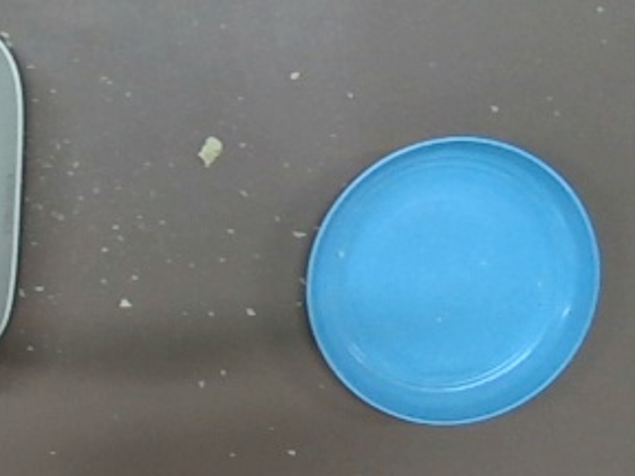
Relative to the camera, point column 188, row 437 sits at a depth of 61 centimeters.
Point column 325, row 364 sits 62 centimeters from the camera.
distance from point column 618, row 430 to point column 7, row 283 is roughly 45 centimeters
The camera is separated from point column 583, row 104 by 62 centimeters.
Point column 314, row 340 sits 61 centimeters from the camera.
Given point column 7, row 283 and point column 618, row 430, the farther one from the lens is point column 618, row 430.
